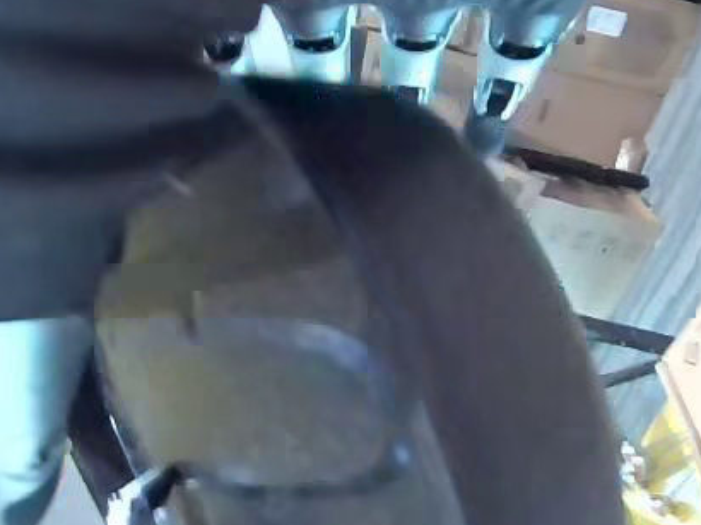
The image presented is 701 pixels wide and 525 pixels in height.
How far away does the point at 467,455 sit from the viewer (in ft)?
0.301

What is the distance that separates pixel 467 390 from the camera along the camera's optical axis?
96 mm

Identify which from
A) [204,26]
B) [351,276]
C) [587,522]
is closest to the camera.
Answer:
[204,26]

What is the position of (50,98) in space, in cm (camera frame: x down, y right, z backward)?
(-1.7, -3.1, -5.7)

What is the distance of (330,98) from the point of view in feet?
0.258

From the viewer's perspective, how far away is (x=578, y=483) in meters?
0.083

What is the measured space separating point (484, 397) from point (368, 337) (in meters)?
0.033

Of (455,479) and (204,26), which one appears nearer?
(204,26)

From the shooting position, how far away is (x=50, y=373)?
0.108 m

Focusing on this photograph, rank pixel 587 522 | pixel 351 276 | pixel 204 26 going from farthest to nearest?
1. pixel 351 276
2. pixel 587 522
3. pixel 204 26

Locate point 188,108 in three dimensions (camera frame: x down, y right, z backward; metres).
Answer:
(-0.017, -0.018, -0.063)

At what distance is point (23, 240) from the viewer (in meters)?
0.072

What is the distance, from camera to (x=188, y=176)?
0.213ft

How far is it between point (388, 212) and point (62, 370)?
0.075m

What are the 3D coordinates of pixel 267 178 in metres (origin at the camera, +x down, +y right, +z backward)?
(-0.011, -0.011, -0.072)

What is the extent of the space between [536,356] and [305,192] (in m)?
0.057

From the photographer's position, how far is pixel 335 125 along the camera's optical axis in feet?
0.256

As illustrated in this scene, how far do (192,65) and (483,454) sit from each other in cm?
7.5

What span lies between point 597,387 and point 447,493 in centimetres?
3.8

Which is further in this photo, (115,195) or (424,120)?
(424,120)

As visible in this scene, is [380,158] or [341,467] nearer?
[380,158]

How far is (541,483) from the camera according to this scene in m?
0.085

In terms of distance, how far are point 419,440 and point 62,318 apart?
0.064 metres
